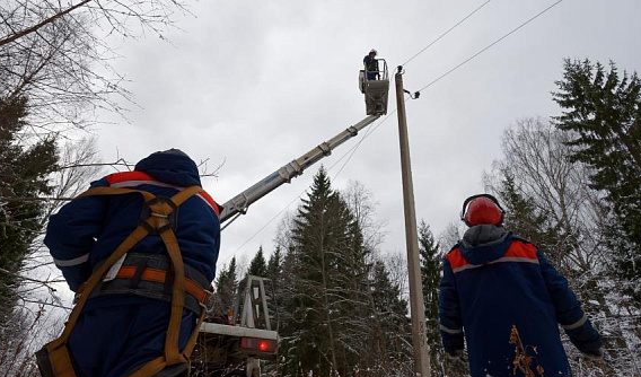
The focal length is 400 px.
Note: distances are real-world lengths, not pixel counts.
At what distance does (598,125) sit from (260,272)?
2113cm

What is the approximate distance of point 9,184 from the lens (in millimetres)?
3895

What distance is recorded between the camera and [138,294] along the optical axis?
66.0 inches

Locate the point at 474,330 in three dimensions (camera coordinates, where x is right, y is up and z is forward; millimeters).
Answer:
(954, -875, 2468)

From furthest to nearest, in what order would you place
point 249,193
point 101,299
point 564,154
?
1. point 564,154
2. point 249,193
3. point 101,299

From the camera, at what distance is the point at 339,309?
18.3m

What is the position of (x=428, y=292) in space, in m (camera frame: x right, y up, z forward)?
(6.35, -6.14, 23.54)

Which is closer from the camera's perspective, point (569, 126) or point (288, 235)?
point (569, 126)

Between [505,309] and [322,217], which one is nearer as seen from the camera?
[505,309]

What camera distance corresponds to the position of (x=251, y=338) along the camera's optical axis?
13.7 ft

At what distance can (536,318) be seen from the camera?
2.29 m

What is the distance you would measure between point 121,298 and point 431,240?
82.0 feet

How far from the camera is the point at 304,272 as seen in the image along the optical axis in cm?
1983

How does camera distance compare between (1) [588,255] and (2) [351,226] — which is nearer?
(1) [588,255]

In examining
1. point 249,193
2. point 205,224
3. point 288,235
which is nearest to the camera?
point 205,224

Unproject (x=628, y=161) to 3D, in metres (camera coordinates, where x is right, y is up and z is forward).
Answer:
(9.25, 0.80, 11.76)

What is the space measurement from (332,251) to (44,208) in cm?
1589

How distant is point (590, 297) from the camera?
9.62 meters

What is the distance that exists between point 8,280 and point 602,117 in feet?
49.9

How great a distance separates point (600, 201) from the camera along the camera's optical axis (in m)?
15.2

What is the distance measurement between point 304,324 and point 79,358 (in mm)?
18290

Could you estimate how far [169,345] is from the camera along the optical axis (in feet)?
5.35

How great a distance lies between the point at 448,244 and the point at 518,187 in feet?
32.7
